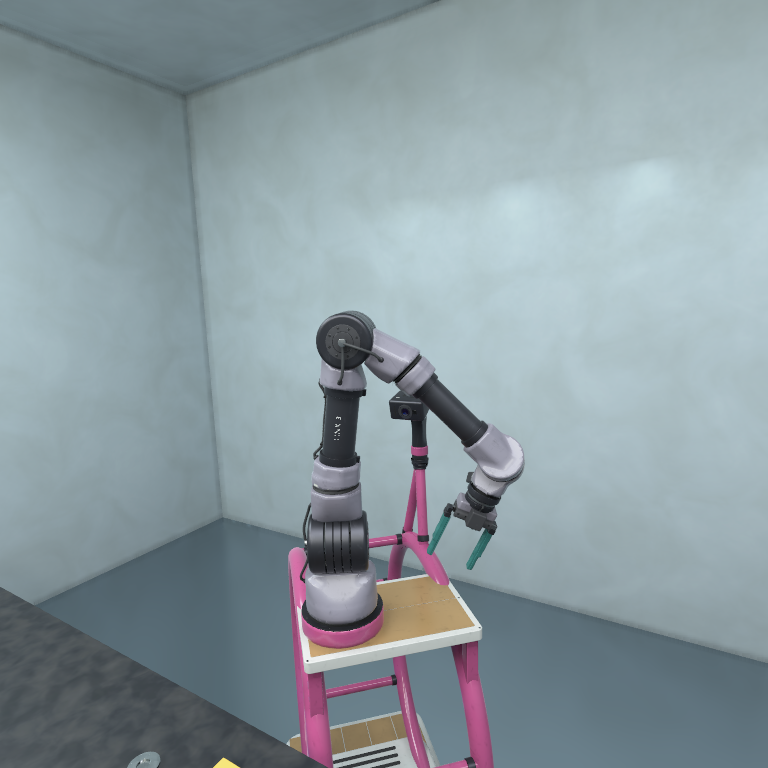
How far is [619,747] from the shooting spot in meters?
1.933

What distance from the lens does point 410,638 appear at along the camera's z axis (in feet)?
3.486

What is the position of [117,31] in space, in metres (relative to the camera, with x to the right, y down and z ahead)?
(-1.489, -1.970, 2.850)

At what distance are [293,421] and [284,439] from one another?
0.174m

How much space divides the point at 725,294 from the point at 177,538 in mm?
3792

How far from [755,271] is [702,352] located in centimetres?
38.6

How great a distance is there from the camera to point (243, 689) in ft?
7.535

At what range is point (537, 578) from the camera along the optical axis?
286.4cm

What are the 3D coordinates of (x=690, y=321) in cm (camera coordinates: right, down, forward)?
(138.2, -28.2, 230.0)

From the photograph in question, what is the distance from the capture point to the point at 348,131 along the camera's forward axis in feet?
10.059

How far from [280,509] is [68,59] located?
3188 mm

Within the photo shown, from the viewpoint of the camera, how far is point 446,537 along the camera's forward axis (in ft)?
10.279

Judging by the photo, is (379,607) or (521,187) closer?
(379,607)

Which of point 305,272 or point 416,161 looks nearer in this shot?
point 416,161

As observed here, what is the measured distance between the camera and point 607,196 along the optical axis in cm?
239.8

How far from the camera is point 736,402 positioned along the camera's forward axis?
2255 millimetres

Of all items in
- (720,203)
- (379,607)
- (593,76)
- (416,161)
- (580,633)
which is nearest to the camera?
(379,607)

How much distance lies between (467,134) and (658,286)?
1247mm

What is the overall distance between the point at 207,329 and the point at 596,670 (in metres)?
3.352

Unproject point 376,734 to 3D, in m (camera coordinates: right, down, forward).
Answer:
(-0.026, 1.237, 1.800)

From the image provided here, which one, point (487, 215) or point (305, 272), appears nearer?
point (487, 215)

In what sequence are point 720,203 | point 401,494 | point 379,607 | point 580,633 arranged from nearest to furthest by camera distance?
1. point 379,607
2. point 720,203
3. point 580,633
4. point 401,494

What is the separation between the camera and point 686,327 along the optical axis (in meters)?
2.311
